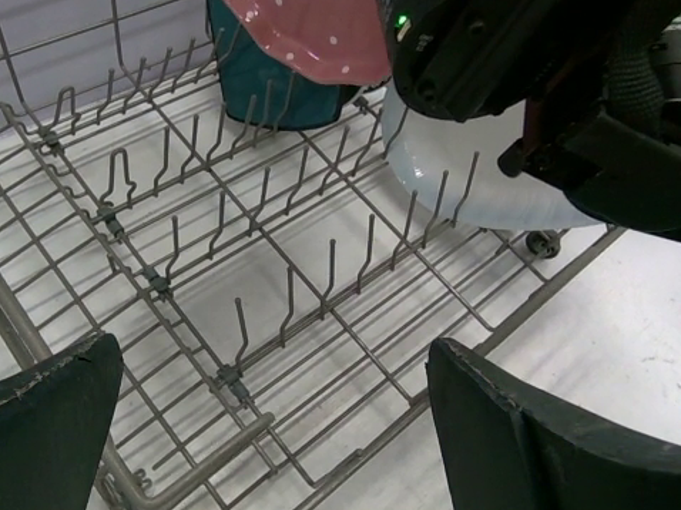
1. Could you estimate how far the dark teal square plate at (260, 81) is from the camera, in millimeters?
about 556 millimetres
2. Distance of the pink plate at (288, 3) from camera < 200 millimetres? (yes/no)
no
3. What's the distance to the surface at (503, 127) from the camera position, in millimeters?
about 519 millimetres
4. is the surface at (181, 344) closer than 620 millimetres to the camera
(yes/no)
yes
